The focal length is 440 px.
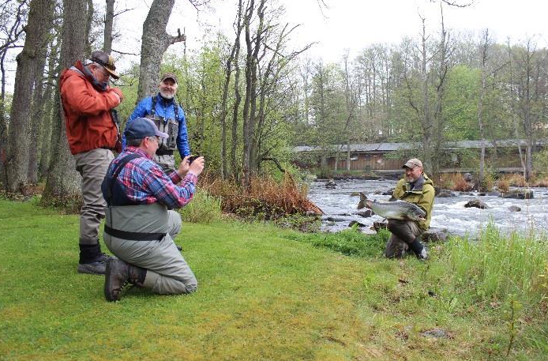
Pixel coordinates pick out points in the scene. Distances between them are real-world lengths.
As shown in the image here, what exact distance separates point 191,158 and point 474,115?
39065mm

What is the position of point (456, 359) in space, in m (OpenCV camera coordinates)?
(1.19, 1.16, 2.87)

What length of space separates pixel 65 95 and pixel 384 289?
3311 mm

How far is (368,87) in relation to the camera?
187 feet

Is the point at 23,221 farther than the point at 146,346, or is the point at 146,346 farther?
the point at 23,221

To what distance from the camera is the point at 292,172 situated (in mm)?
15555

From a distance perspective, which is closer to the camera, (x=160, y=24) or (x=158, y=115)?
(x=158, y=115)

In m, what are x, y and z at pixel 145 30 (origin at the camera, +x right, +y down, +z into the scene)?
(-2.08, -2.43, 7.11)

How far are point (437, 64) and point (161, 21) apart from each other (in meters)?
35.8

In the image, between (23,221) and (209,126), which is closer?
(23,221)

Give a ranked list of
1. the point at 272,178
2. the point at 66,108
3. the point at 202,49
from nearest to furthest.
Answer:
the point at 66,108 → the point at 272,178 → the point at 202,49

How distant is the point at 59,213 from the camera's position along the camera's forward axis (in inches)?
297

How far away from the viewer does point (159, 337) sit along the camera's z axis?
8.63 ft

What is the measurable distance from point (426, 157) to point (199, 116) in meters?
18.9

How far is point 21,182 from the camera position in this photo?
11119 millimetres

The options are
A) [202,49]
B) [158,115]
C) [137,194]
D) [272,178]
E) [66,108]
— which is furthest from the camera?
[202,49]

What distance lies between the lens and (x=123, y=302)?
10.3 ft

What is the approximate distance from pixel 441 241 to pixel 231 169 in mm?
7386

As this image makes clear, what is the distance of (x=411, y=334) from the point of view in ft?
10.3

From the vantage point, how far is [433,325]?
3.41m

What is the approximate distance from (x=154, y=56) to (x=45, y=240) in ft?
11.1

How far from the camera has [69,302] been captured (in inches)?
123

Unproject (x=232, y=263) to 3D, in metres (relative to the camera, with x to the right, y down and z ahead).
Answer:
(-0.43, 0.85, 4.52)
